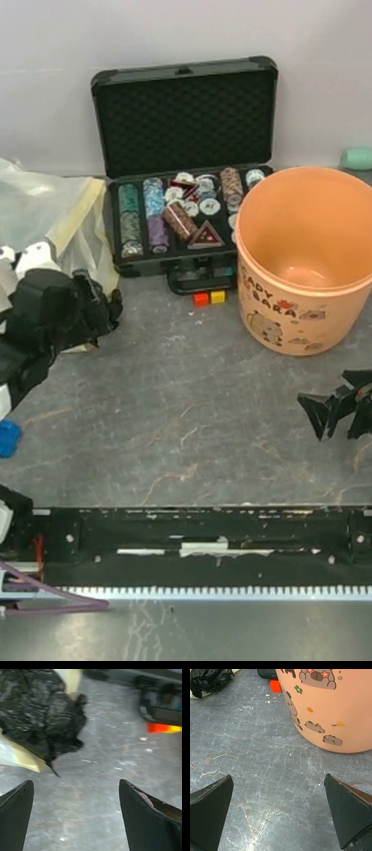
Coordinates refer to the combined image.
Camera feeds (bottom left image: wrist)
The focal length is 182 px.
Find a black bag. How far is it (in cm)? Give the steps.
Position in the image: (31, 706)
Edge pixels: (11, 740), (59, 676)
Size in pixels = √((59 − 11)² + (740 − 676)²) = 80 px
Actual size ≈ 10.9 cm
Depth = focal length × actual size ÷ size in pixels = 182 × 10.9 ÷ 80 = 24.8 cm
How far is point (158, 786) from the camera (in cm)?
34.5
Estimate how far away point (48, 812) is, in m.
0.28
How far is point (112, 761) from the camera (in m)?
0.32
